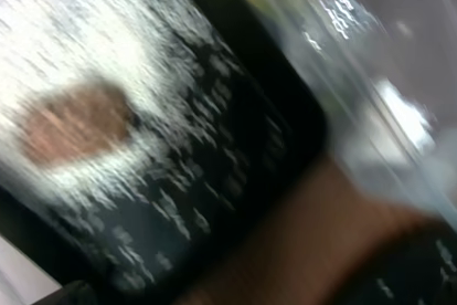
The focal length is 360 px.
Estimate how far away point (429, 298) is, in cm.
34.8
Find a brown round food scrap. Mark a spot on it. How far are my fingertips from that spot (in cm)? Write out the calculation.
Where the fingertips would meet: pixel (263, 298), depth ≈ 9.5 cm
Brown round food scrap: pixel (78, 119), depth ≈ 22.1 cm
Forward = object depth - fingertip depth = 22.1 - 9.5 = 12.6 cm
Right of the fingertips ≈ -11.5 cm
Down from the fingertips ≈ -6.5 cm
Total distance = √(forward² + right² + down²) = √(12.6² + (-11.5)² + (-6.5)²) = 18.3 cm
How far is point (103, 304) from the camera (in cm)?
23.2
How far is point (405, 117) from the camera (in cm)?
32.9
